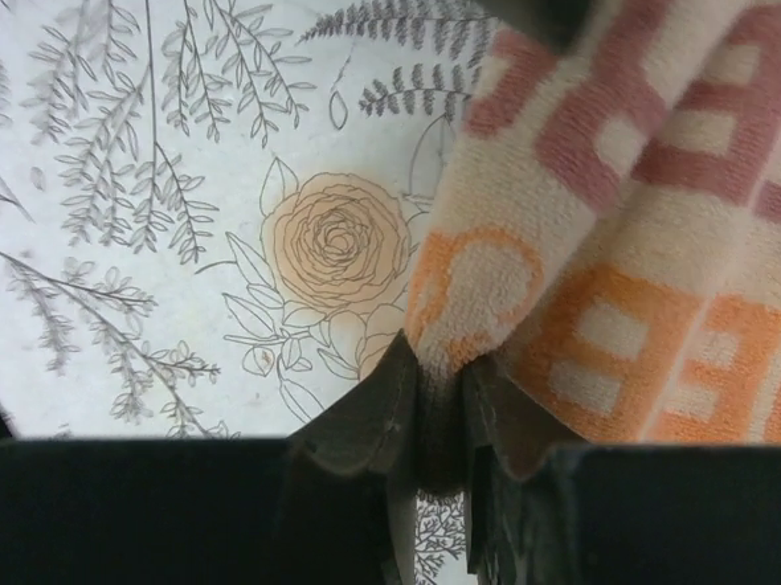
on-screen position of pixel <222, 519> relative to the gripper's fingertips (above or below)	Below.
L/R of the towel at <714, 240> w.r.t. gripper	Right.
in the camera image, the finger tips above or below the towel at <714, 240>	Below.
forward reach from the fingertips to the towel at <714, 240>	17 mm.
